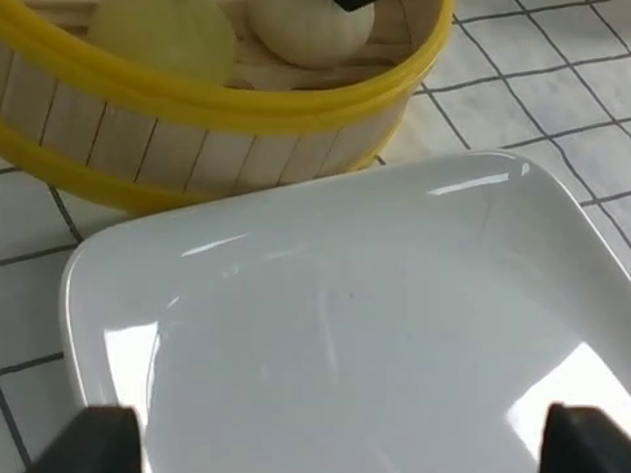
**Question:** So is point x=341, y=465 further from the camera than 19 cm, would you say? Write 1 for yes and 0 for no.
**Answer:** 1

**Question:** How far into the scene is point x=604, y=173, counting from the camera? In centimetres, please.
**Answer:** Maybe 55.1 cm.

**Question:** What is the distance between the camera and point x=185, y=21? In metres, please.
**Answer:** It's about 0.408 m away.

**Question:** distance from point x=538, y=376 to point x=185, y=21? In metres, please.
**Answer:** Somewhere around 0.186 m.

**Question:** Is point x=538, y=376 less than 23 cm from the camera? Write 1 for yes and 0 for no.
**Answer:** 0

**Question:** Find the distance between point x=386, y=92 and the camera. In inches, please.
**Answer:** Roughly 17.0 in.

